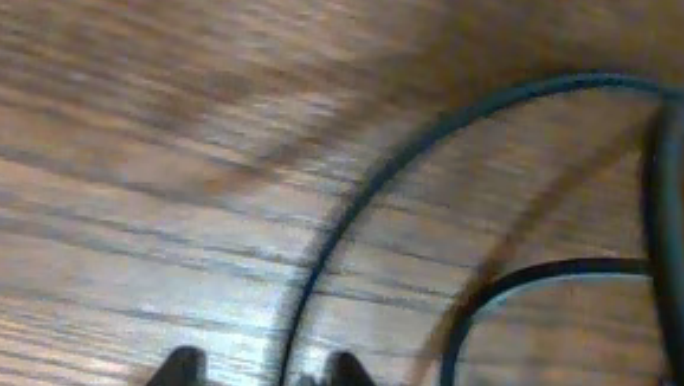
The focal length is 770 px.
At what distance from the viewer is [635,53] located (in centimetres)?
13.6

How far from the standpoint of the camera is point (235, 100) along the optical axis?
0.11 m

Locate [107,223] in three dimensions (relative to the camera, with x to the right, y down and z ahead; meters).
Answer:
(-0.036, 0.005, 0.115)

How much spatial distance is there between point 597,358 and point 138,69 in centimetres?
11.0

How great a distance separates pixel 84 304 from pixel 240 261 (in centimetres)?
2.5

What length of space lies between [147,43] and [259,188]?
2.9 centimetres

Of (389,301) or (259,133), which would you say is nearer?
(259,133)

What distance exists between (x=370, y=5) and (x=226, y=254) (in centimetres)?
4.5

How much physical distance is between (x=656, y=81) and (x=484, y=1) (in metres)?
0.04

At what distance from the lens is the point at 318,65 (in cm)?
11.6

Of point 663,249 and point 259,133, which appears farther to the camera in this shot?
point 663,249

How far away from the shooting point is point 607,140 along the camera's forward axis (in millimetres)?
141

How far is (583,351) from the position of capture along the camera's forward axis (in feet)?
0.53

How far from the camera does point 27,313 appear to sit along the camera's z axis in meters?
0.12

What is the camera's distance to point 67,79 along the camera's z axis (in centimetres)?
10.4

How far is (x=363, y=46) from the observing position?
0.386 ft

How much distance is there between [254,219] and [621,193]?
0.07m

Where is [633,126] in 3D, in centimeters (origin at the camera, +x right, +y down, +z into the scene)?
(5.2, -1.2, 14.2)

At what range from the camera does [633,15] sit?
13.2cm

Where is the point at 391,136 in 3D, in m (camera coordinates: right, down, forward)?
(0.008, -0.009, 0.126)
